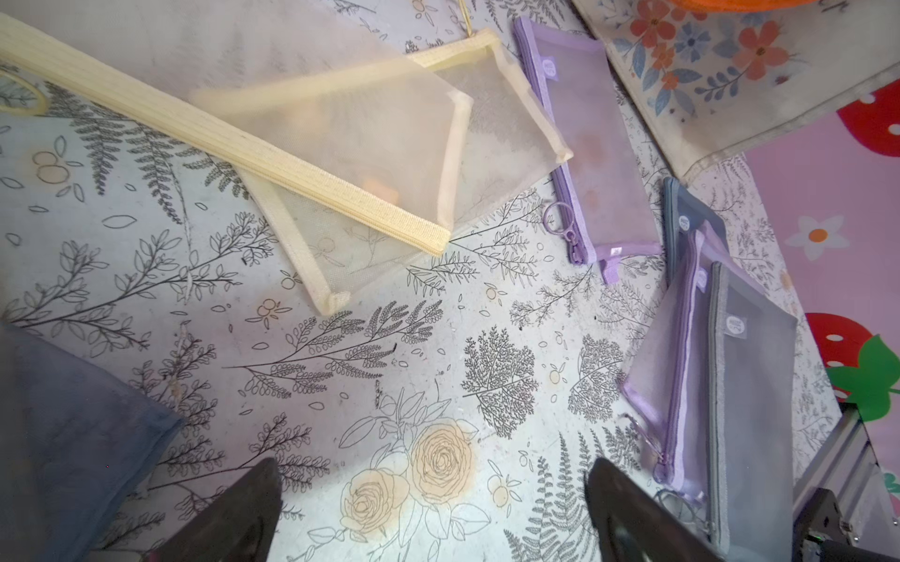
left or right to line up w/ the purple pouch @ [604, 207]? For the purple pouch @ [604, 207], it's right.
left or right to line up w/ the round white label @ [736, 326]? For the round white label @ [736, 326], it's right.
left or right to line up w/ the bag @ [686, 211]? For the bag @ [686, 211], it's right.
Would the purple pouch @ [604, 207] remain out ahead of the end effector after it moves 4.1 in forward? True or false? True
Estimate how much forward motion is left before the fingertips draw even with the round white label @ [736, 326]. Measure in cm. I'd say 18.6 cm.
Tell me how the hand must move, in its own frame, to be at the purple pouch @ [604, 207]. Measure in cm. Using the gripper's own axes, the move from the fingertips to the purple pouch @ [604, 207] is 14.9 cm to the right, 2.3 cm up and 22.2 cm forward.
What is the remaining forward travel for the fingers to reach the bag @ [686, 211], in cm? That'd be 26.7 cm.
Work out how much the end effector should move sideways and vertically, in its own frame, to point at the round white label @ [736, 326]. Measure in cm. Go 27.8 cm to the right and 7.2 cm down.
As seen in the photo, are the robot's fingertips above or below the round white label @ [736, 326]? The robot's fingertips appear below the round white label @ [736, 326] in the photo.
